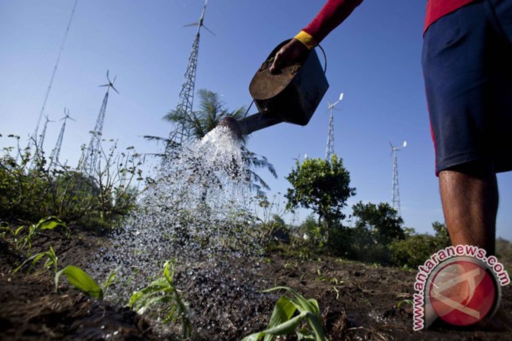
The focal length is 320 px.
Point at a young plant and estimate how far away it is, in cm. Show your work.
Position in the image: (69, 273)
Endpoints: (29, 258), (103, 289)
Apparent size = sqrt((103 - 29)^2 + (289 - 258)^2) = 80 px
Physical size ≈ 25.0 cm
Distance = focal length * physical size / apparent size = 320 * 25.0 / 80 = 100.0 cm
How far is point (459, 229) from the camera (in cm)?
112.2
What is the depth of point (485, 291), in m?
1.088
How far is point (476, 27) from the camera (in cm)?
117.8
